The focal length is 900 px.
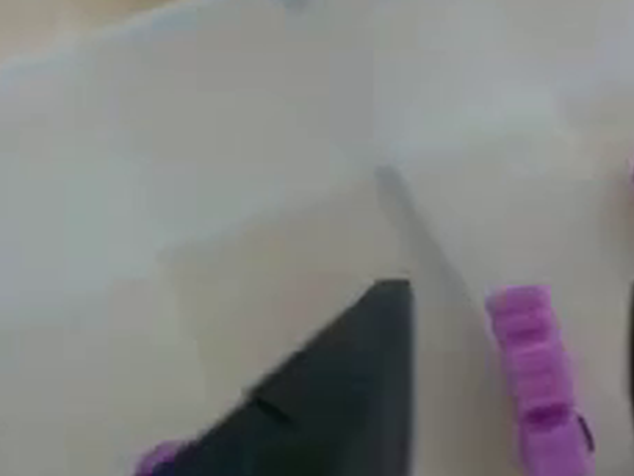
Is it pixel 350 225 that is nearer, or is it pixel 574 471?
pixel 574 471

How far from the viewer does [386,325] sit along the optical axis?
9.2 cm

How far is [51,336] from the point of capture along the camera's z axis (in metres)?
0.186

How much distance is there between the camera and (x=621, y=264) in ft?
0.563

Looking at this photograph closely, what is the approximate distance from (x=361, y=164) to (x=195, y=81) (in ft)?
0.169

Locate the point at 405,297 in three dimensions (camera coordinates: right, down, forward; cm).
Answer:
(1.0, 0.6, 10.0)

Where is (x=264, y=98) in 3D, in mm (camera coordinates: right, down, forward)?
(-8, -24, 156)

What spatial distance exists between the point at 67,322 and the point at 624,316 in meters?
0.108

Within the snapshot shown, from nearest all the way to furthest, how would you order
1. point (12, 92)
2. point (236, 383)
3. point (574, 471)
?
point (12, 92) < point (574, 471) < point (236, 383)

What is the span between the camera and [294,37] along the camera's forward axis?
14.3 centimetres

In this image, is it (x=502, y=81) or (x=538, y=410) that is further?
(x=502, y=81)

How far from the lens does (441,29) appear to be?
6.11 inches

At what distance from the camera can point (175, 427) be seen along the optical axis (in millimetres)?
175

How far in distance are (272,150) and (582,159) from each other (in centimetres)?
6.3

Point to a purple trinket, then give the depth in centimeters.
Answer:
(535, 391), 15.5 centimeters

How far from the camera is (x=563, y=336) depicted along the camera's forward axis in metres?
0.169

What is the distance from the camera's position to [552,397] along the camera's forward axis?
0.508 ft

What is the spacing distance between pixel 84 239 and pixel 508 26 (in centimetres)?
9.0
